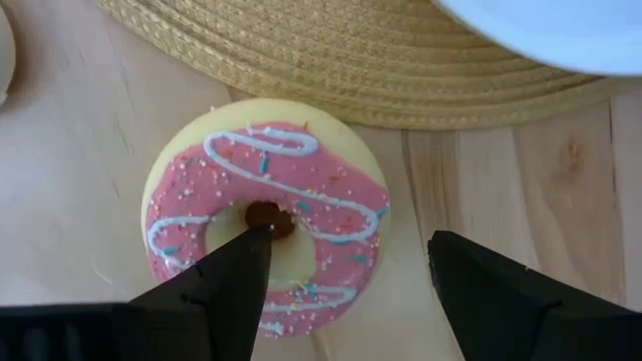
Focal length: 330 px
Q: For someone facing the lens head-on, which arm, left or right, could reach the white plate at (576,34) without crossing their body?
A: left
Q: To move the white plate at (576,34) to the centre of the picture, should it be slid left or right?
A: left
